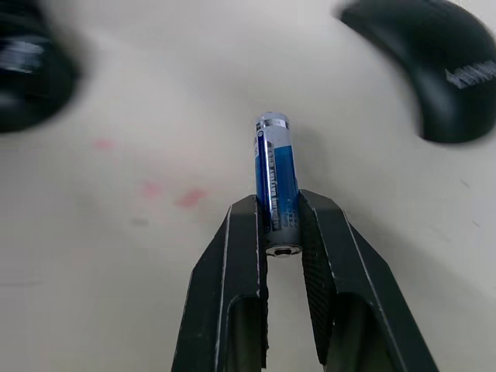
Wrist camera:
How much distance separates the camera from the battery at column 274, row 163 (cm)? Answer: Around 10 centimetres.
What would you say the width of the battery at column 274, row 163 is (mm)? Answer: My estimate is 13 millimetres.
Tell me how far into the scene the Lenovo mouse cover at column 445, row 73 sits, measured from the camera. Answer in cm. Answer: The Lenovo mouse cover at column 445, row 73 sits about 15 centimetres away.
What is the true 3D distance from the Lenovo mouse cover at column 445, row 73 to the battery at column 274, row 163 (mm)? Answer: Roughly 111 millimetres in a straight line.
